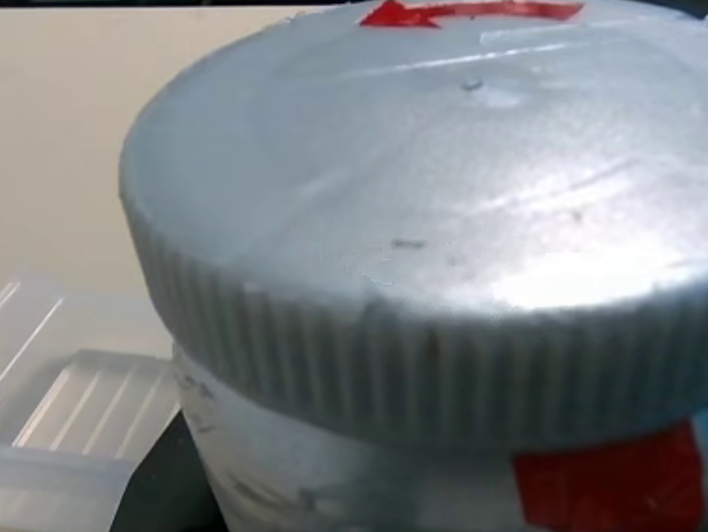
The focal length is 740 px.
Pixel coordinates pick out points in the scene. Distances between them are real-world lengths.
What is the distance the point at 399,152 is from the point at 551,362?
0.074ft

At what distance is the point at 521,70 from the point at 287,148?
24mm

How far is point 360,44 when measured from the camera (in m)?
0.08

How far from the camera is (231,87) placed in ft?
0.24

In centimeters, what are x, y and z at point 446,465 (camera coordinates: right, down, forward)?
(0.7, 1.5, 5.5)

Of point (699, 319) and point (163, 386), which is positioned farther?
point (163, 386)

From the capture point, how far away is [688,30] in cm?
7.5

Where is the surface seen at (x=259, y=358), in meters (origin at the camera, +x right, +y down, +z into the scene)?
(-0.007, 0.007, 0.055)

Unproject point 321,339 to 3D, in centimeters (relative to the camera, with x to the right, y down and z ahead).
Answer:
(-0.2, 0.5, 5.1)

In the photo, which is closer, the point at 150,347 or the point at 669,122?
the point at 669,122

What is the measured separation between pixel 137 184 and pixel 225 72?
1.9cm

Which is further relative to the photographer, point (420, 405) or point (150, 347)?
point (150, 347)

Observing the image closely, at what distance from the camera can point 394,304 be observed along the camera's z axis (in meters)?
0.05

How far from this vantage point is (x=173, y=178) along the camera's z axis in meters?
0.06

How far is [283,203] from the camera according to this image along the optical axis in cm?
5.8

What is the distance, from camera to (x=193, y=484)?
8.2 cm

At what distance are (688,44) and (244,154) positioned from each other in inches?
1.78

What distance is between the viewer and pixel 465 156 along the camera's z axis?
61 millimetres

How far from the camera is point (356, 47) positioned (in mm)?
78
